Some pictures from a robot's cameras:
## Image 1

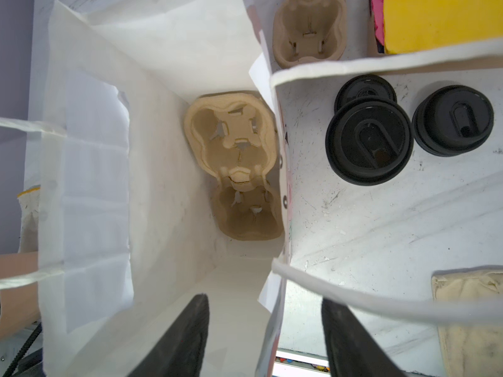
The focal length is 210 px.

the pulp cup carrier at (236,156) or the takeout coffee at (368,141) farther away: The pulp cup carrier
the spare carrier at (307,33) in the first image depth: 13in
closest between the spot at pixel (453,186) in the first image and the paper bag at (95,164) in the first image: The paper bag at (95,164) in the first image
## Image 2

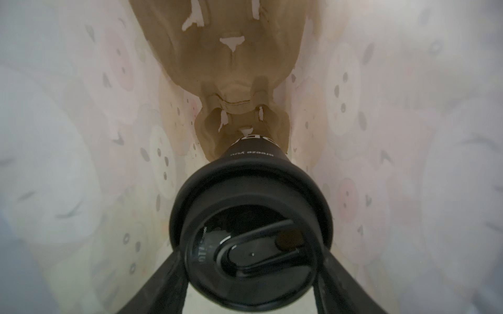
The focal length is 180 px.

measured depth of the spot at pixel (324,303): 3in
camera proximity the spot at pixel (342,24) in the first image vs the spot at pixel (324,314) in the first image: The spot at pixel (324,314) in the first image
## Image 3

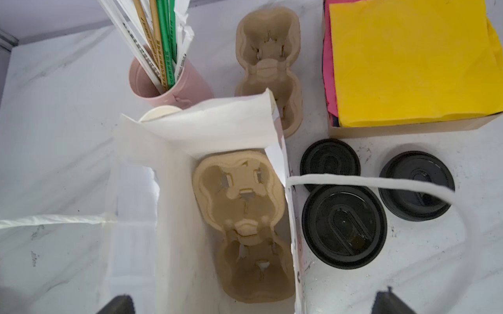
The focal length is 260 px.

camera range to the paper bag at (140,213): 8in
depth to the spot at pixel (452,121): 14in
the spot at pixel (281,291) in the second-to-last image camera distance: 3in
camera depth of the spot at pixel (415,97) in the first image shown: 12in
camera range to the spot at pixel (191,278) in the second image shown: 3in
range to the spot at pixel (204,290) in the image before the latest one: 3in
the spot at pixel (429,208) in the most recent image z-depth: 13in
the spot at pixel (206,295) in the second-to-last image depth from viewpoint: 3in
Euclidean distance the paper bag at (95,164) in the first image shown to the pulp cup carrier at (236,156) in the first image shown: 6in
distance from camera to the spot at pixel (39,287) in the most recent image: 19in
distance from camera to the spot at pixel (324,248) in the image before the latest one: 3in
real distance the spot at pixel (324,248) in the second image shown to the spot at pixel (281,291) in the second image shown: 1in
